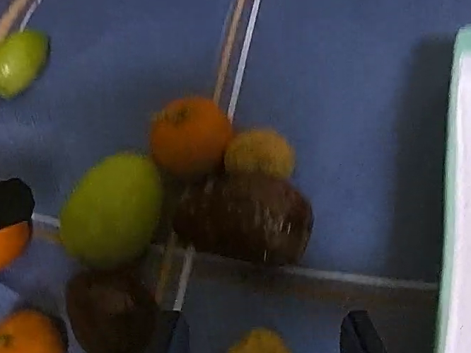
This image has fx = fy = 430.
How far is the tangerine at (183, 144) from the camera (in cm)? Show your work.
True size ≈ 3.3 cm
Edges: (160, 164), (222, 111)
Size in pixels = √((222 - 160)² + (164 - 111)²) = 82 px
Distance from the camera = focal length × true size / size in pixels = 430 × 3.3 / 82 = 17.3 cm
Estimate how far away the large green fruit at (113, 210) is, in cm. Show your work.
True size ≈ 4.8 cm
Edges: (87, 264), (141, 155)
Size in pixels = √((141 - 87)² + (264 - 155)²) = 122 px
Distance from the camera = focal length × true size / size in pixels = 430 × 4.8 / 122 = 16.9 cm
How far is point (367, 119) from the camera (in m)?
0.175
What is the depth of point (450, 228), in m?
0.122
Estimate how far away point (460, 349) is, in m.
0.131
